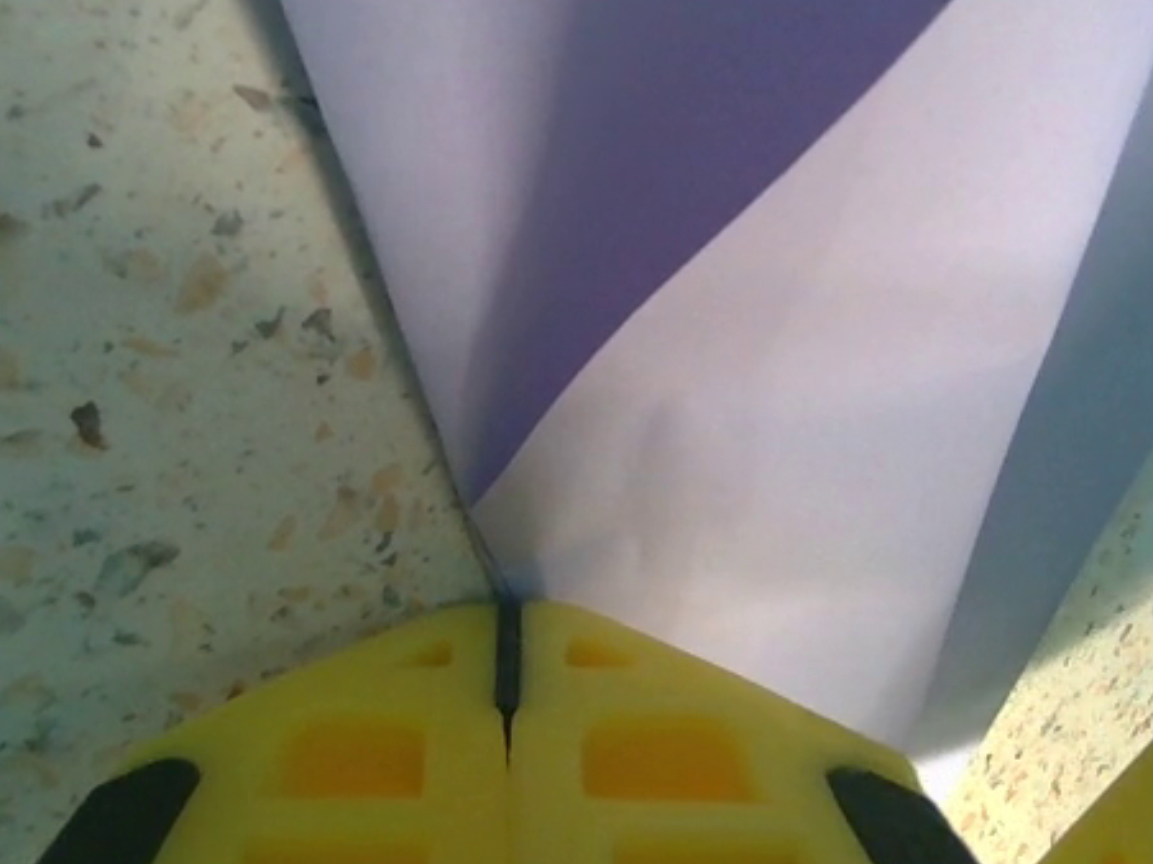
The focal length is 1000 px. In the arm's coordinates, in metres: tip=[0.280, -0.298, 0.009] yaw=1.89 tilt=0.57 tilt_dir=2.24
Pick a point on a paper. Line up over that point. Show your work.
Paper: at (732, 8)
Going straight down, the gripper lands at: (503, 647)
Error right in the picture ≈ 0.022 m
Error up in the picture ≈ 0.058 m
Picture right, in the arm's axes = (cos(yaw), sin(yaw)) = (cos(1.89), sin(1.89)) = (-0.314, 0.949)
Picture up, in the arm's axes = (-sin(yaw), cos(yaw)) = (-0.949, -0.314)
Move = error right · picture right + error up · picture up = 0.022 · (-0.314, 0.949) + 0.058 · (-0.949, -0.314) = (-0.062, 0.003) m
Target = tip + move = (0.280, -0.298) + (-0.062, 0.003) = (0.218, -0.295) m
Length of the move = √((-0.062)² + 0.003²) = 0.062 m
Lined up before moving (within 0.02 m)? 0.062 ≥ 0.02, so no
